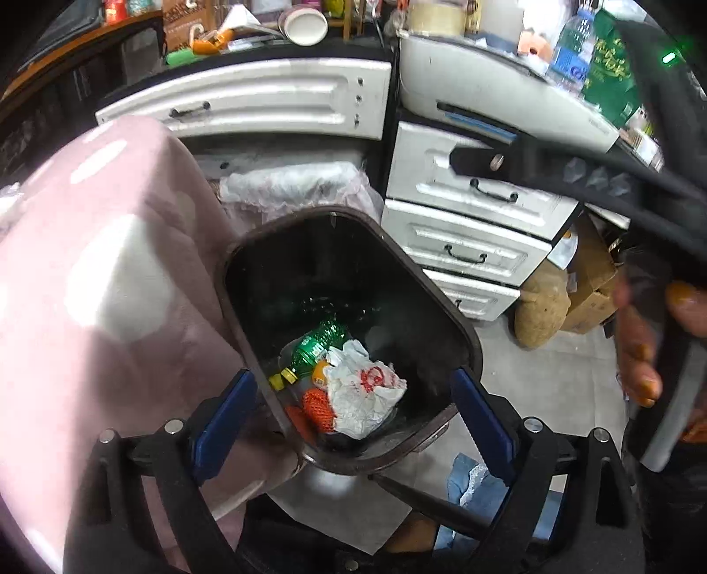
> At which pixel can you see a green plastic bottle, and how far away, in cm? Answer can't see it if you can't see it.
(321, 345), 50.3 cm
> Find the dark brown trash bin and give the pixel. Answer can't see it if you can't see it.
(469, 335)
